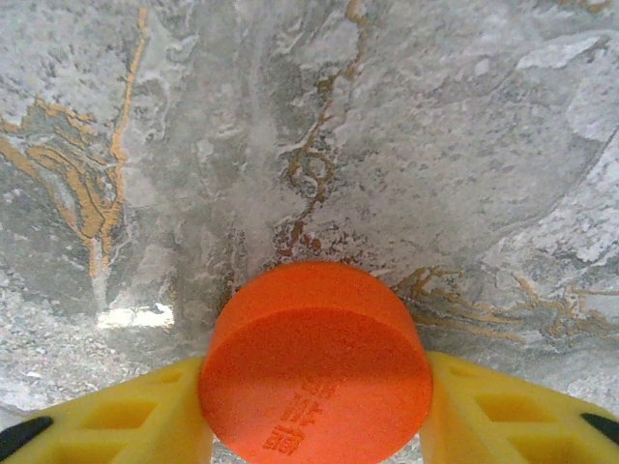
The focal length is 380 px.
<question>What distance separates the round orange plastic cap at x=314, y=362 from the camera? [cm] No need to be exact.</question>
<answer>8 centimeters</answer>
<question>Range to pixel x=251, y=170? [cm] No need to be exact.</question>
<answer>8 centimeters</answer>
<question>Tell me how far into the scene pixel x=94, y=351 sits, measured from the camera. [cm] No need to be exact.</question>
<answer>10 centimeters</answer>
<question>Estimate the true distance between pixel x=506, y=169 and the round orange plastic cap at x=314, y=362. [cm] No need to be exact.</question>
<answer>6 centimeters</answer>
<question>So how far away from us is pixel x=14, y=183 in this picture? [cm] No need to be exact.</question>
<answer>8 centimeters</answer>
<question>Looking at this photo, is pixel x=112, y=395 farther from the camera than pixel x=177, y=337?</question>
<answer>No</answer>
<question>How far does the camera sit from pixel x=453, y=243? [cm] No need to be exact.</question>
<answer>9 centimeters</answer>
